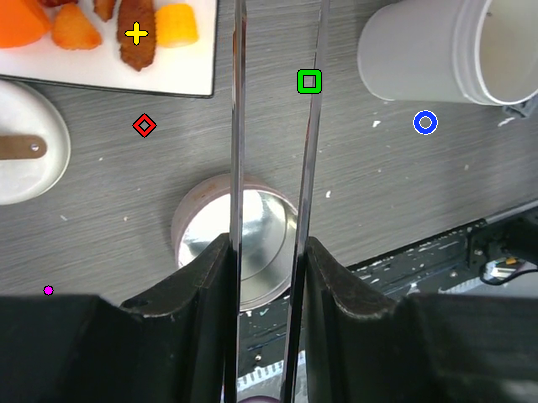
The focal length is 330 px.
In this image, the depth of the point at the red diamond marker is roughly 0.322 meters.
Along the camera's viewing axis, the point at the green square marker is 0.366 meters out.
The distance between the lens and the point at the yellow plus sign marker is 0.273 meters.
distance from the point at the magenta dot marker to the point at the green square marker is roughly 0.355 meters
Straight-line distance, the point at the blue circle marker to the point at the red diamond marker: 0.351 meters.
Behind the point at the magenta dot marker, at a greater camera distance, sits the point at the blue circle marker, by 0.102 meters.
